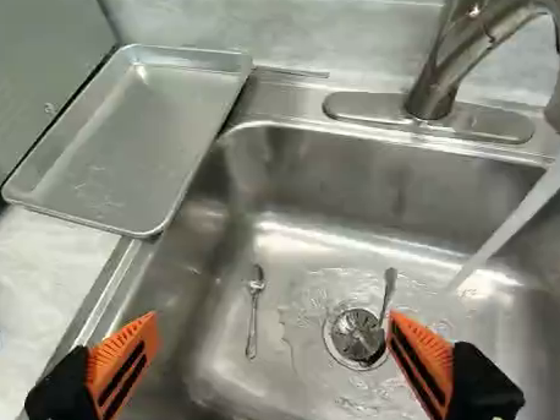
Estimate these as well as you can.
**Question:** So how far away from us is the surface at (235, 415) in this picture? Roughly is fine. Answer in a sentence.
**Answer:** The estimated depth of the surface at (235, 415) from the camera is 40cm.

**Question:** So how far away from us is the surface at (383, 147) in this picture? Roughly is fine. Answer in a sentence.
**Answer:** The estimated depth of the surface at (383, 147) from the camera is 41cm.

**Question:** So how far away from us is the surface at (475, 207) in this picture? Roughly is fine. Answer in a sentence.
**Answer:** The estimated depth of the surface at (475, 207) from the camera is 43cm.

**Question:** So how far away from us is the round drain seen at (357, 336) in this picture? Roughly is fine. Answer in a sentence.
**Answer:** The estimated depth of the round drain seen at (357, 336) from the camera is 46cm.

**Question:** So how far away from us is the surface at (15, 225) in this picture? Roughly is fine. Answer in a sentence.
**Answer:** The estimated depth of the surface at (15, 225) from the camera is 36cm.

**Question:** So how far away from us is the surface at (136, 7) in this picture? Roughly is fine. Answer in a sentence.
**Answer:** The estimated depth of the surface at (136, 7) from the camera is 49cm.

